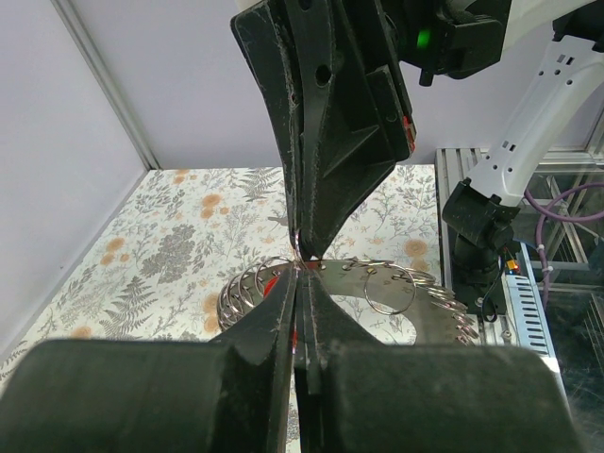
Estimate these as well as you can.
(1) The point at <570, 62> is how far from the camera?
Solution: Around 0.396 metres.
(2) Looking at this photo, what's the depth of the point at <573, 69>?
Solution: I'd say 0.392 metres.
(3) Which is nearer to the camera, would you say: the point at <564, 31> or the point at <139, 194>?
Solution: The point at <564, 31> is the nearer one.
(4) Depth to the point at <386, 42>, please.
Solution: Estimated at 0.179 metres.
